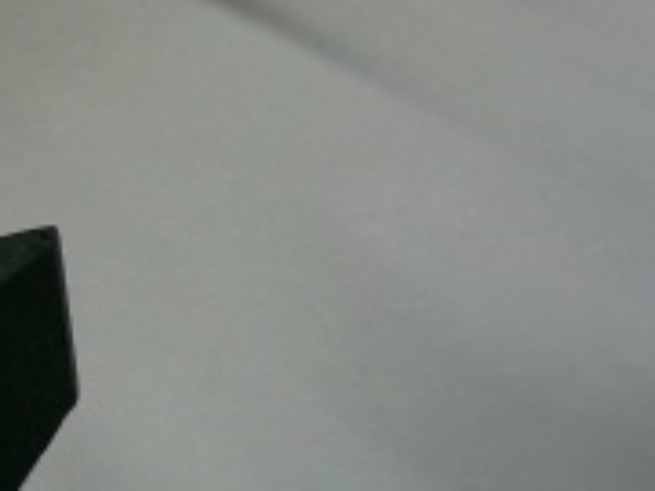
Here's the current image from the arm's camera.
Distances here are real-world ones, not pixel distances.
Find the distance between pixel 649,230 and pixel 169,354. Round it. Answer: Just about 9cm.
distance from pixel 649,190 to pixel 292,361? Round it. Answer: ~8cm
What is the distance between the camera and pixel 649,230? Round it. Answer: Pixel 649,230 sits about 14cm away.
